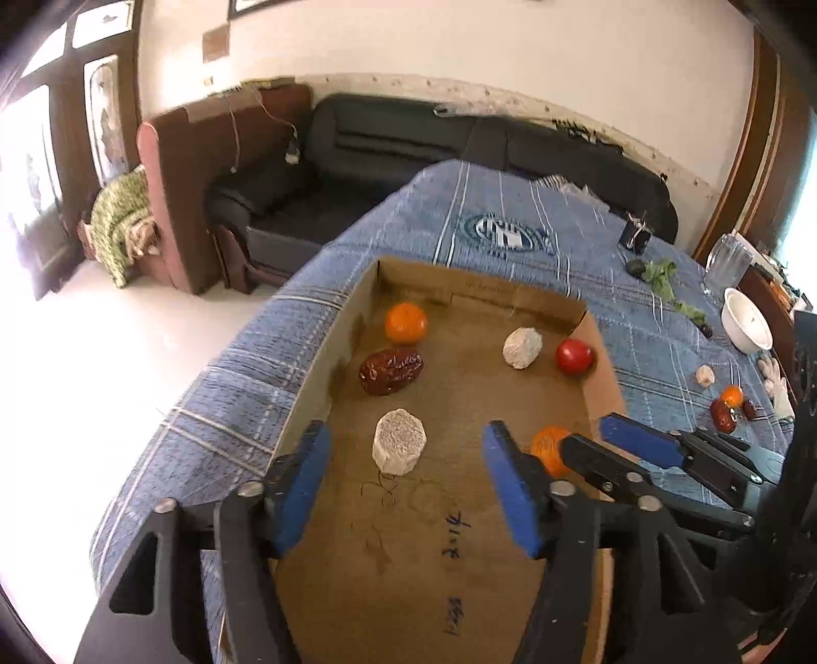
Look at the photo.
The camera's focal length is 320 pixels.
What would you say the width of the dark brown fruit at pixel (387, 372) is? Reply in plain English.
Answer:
Maybe 28 mm.
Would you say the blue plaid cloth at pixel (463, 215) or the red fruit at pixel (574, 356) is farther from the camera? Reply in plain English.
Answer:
It would be the blue plaid cloth.
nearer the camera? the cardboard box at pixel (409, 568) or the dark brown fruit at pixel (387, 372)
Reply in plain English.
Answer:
Going with the cardboard box.
